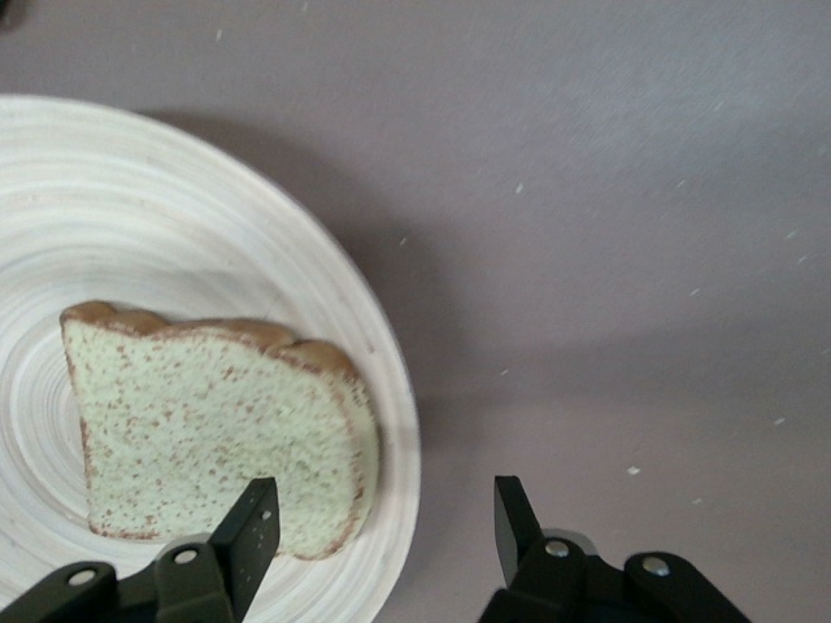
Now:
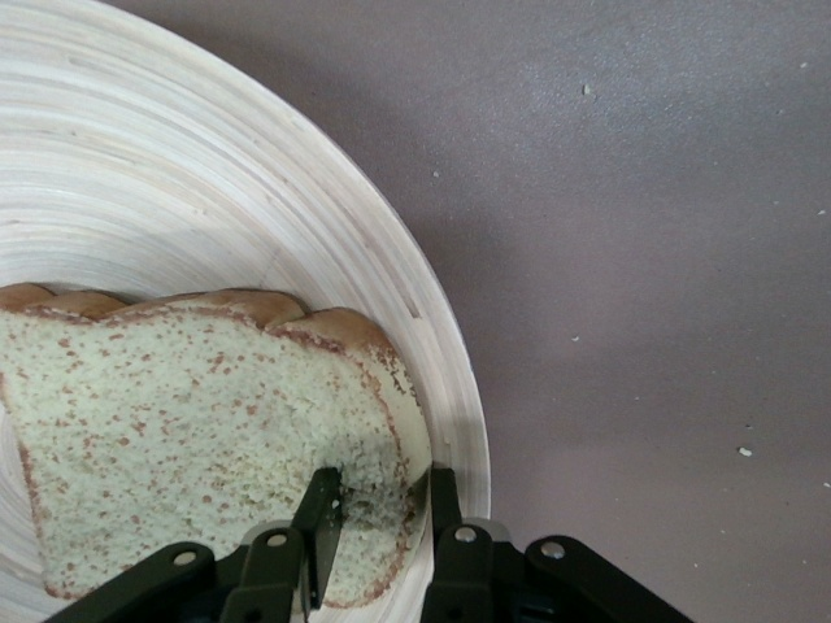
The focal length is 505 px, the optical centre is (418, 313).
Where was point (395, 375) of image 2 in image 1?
[355, 392]
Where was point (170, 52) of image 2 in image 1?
[215, 162]
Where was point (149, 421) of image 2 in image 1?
[175, 410]
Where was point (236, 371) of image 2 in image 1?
[241, 380]
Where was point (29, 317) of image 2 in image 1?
[98, 328]
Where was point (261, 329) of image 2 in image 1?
[262, 352]
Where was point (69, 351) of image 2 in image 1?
[123, 355]
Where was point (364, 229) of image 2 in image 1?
[339, 288]
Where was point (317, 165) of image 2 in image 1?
[309, 243]
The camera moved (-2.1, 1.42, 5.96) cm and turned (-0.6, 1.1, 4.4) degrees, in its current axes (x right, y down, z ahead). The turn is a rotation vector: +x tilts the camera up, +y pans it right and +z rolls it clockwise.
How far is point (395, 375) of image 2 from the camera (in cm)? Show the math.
Same point in image 1: (355, 392)
Lens distortion: small
Without the rotation = (355, 392) rotated by (0.6, -1.1, -4.4) degrees = (351, 392)
Disparity in x = 351 − 395 = -44 px
Pixels from centre = 351 − 418 = -67 px
Depth = (focal length × move right − pixels from centre × move ahead) / disparity = (505 × (-2.1) − (-67) × 5.96) / (-44) = (-1060.5 − (-399.32)) / (-44) = -661.18 / (-44) = 15.0 cm
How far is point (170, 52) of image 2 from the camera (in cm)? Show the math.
Same point in image 1: (215, 162)
Lens distortion: small
Without the rotation = (215, 162) rotated by (0.6, -1.1, -4.4) degrees = (192, 172)
Disparity in y = 172 − 52 = 120 px
Pixels from centre = 172 − 313 = -141 px
Depth = (focal length × move down − pixels from centre × move ahead) / disparity = (505 × 1.42 − (-141) × 5.96) / 120 = (717.1 − (-840.36)) / 120 = 1557.46 / 120 = 13.0 cm
